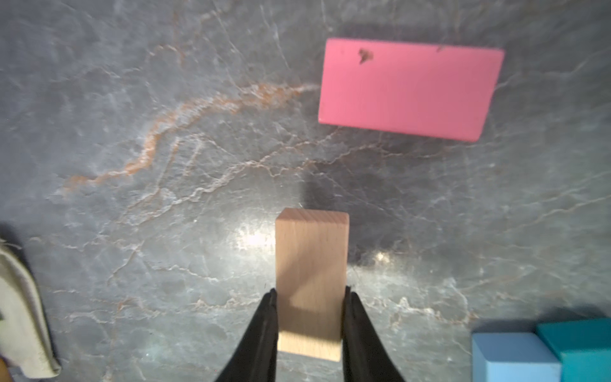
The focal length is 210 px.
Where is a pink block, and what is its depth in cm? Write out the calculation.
Pixel: (421, 89)
Endpoints: (322, 78), (491, 96)
Size in pixels = sqrt((491 - 322)**2 + (96 - 78)**2) = 170 px
True size ~ 6.0 cm
Depth = focal length * true size / size in pixels = 210 * 6.0 / 170 = 7.4 cm
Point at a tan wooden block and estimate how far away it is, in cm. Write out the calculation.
Pixel: (310, 231)
Endpoints: (276, 282), (345, 286)
Size in pixels = sqrt((345 - 276)**2 + (286 - 282)**2) = 69 px
True size ~ 2.8 cm
Depth = focal length * true size / size in pixels = 210 * 2.8 / 69 = 8.5 cm
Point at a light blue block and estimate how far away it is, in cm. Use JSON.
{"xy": [512, 357], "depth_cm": 10.0}
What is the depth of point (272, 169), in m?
0.110
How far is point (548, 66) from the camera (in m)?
0.082
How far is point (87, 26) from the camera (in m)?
0.109
